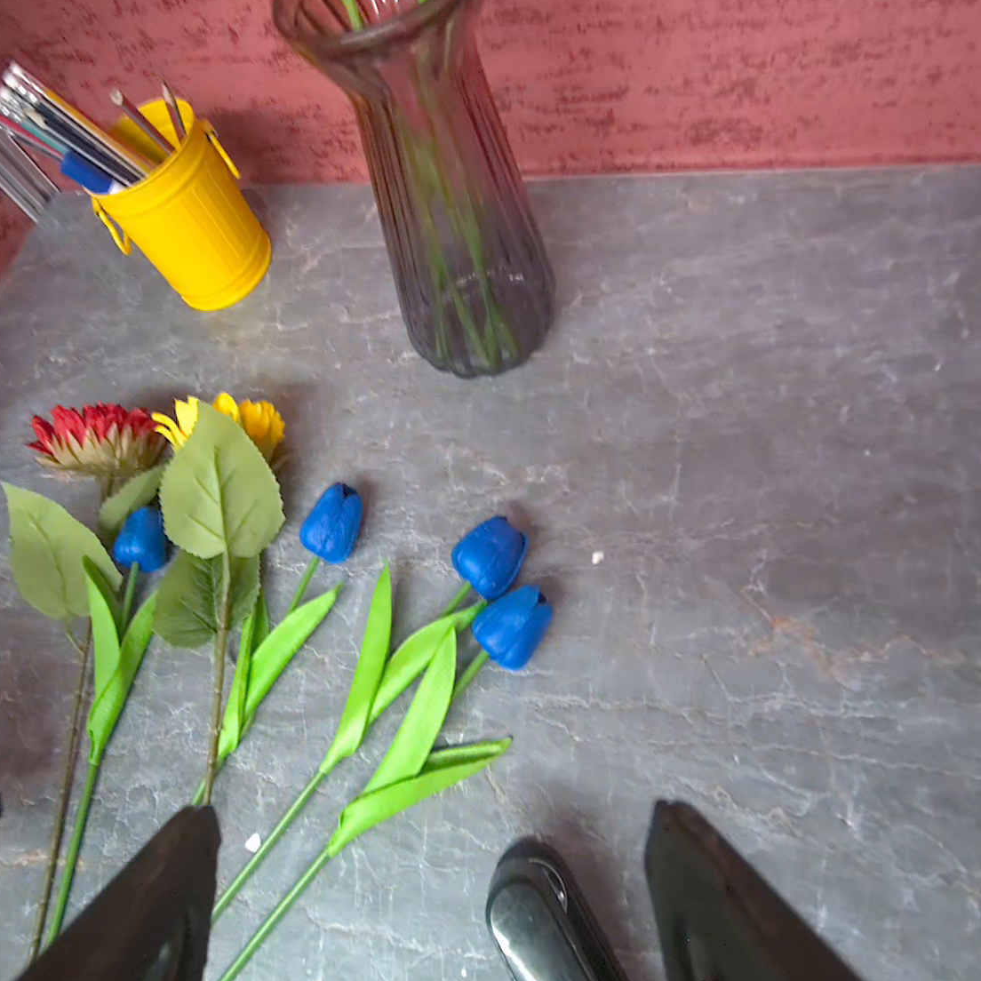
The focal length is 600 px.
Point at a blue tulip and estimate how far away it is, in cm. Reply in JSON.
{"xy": [330, 530], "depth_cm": 36.4}
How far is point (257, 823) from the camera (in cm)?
33.4
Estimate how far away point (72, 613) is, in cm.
40.5
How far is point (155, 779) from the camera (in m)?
0.362
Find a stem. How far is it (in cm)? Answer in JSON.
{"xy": [324, 856], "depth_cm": 31.1}
